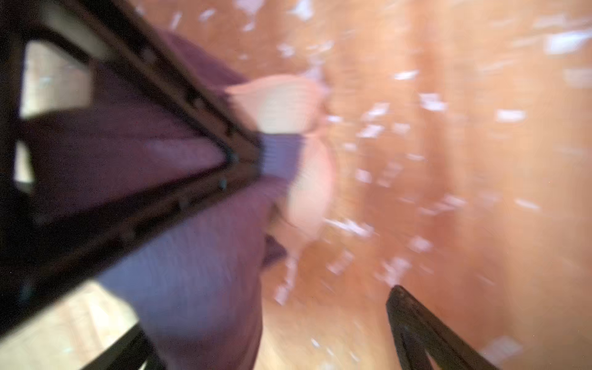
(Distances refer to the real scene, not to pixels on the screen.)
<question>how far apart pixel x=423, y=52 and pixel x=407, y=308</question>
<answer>~11.3 cm</answer>
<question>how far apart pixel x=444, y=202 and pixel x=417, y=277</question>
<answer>~4.4 cm</answer>
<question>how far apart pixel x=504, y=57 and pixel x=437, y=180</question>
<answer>~6.9 cm</answer>
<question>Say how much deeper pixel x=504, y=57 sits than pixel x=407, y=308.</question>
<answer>The gap is 3.0 cm.</answer>
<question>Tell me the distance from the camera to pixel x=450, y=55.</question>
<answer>Roughly 10.8 cm.</answer>
